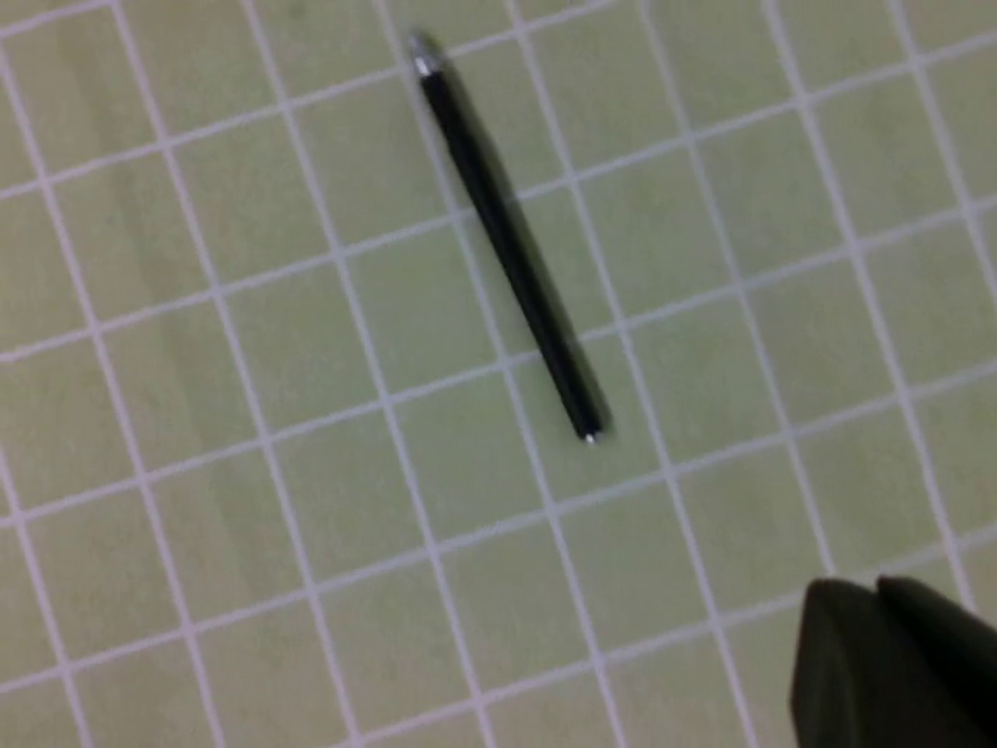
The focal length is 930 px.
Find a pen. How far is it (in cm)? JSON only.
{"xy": [508, 256], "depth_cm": 28.0}
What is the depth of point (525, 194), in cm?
28.2
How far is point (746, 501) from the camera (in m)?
0.285
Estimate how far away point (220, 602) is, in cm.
28.0
